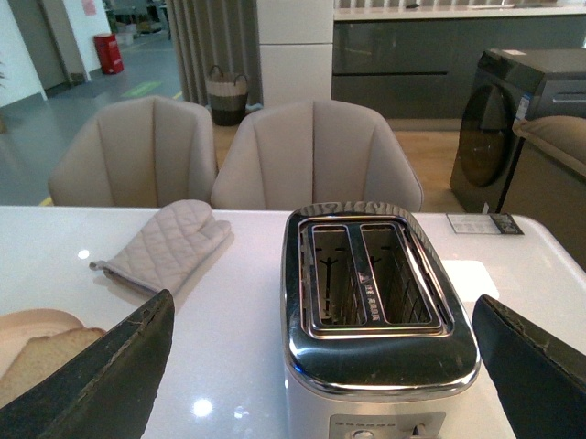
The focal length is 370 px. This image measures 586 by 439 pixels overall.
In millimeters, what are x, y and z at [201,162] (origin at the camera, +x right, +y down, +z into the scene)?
(-227, -154, 911)

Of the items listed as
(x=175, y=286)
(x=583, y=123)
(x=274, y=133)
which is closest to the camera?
(x=175, y=286)

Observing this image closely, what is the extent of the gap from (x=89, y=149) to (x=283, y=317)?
889mm

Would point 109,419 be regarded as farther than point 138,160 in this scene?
No

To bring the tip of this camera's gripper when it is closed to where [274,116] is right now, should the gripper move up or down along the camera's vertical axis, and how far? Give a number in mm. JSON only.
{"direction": "up", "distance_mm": 289}

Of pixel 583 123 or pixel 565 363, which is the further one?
pixel 583 123

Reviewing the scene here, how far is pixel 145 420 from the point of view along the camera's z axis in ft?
0.279

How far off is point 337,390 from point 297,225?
198 millimetres

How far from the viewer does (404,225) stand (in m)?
0.409

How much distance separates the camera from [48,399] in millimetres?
62

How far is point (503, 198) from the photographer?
1.785 metres

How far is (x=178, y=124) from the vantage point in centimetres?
94.1

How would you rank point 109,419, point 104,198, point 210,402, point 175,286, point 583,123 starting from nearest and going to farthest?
1. point 109,419
2. point 210,402
3. point 175,286
4. point 104,198
5. point 583,123

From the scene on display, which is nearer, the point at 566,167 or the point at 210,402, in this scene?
the point at 210,402

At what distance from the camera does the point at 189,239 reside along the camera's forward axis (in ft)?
2.183

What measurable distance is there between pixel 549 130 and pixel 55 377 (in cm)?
172.9

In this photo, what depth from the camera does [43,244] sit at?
709 millimetres

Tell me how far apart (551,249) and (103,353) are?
2.627 feet

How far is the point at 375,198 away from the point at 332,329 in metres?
0.662

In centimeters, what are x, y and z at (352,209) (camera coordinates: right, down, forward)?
(6.9, -1.6, 42.5)

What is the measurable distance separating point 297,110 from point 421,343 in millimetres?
757

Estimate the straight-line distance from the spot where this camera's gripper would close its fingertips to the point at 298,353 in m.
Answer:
0.187

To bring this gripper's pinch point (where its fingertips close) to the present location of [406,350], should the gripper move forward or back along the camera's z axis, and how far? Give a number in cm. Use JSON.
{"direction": "forward", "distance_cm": 16.6}

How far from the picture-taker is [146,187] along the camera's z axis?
40.69 inches

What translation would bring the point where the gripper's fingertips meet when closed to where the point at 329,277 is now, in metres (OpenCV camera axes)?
(0.036, 0.043, 0.343)

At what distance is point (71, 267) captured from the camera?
64.8 cm

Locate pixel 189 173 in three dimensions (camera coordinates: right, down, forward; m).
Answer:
(-0.269, -0.133, 0.954)
